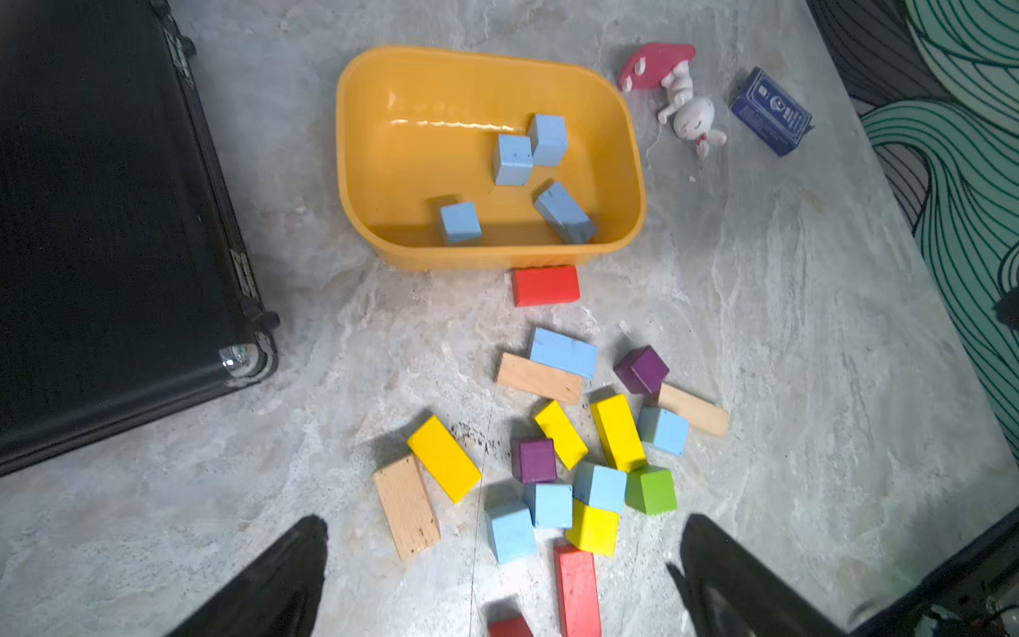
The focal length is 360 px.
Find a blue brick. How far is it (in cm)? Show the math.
Pixel: (560, 352)
Edge pixels: (532, 343), (595, 364)
Apparent span = sqrt((595 - 532)^2 + (364 - 343)^2) = 66 px
Actual span: about 6.0 cm
Depth = focal length * actual span / apparent span = 360 * 6.0 / 66 = 32.7 cm
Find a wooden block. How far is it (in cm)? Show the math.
Pixel: (398, 479)
Edge pixels: (385, 514), (428, 499)
Apparent span = sqrt((428 - 385)^2 + (514 - 499)^2) = 46 px
Actual span: about 3.0 cm
Depth = focal length * actual span / apparent span = 360 * 3.0 / 46 = 23.5 cm
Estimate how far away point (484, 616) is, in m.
0.276
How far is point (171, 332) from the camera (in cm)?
21.0
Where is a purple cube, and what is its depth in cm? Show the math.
Pixel: (642, 370)
Edge pixels: (625, 385), (659, 358)
Apparent span = sqrt((659 - 625)^2 + (385 - 358)^2) = 43 px
Actual span: about 3.8 cm
Depth = focal length * actual span / apparent span = 360 * 3.8 / 43 = 31.8 cm
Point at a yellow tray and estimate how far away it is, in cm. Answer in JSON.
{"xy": [426, 104], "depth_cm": 33.0}
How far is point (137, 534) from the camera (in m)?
0.239
